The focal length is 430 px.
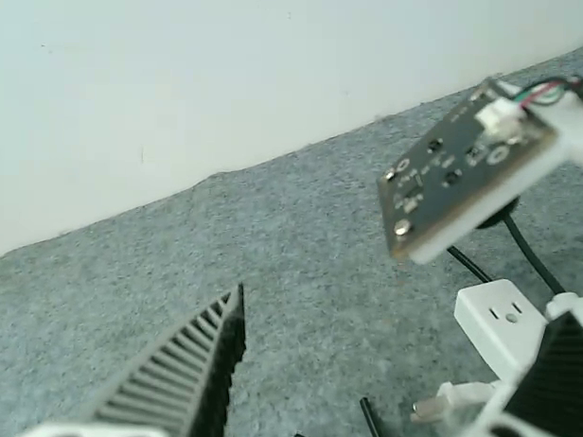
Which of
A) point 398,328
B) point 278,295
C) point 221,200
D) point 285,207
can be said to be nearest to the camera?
point 398,328

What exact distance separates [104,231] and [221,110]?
0.177 metres

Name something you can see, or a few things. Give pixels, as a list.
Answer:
- white socket (499,320)

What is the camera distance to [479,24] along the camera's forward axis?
0.407 metres

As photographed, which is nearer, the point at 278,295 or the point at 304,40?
the point at 278,295

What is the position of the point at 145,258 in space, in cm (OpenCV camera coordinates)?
(-13.2, 3.6, 38.4)

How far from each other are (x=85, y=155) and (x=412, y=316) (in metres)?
0.358

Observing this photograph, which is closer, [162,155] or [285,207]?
[285,207]

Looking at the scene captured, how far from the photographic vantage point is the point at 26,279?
429mm

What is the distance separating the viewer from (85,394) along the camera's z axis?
0.286 m

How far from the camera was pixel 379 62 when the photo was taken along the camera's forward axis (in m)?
0.417

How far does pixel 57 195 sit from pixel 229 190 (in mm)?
191

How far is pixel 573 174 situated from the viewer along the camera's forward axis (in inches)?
11.40

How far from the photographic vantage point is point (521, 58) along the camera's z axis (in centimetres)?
43.0

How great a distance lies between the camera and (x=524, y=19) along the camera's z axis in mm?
408

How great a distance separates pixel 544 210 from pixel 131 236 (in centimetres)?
35.3

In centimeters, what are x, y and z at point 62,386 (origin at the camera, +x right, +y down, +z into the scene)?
(-16.1, 11.8, 29.9)

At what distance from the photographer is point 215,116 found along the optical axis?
42.7 centimetres
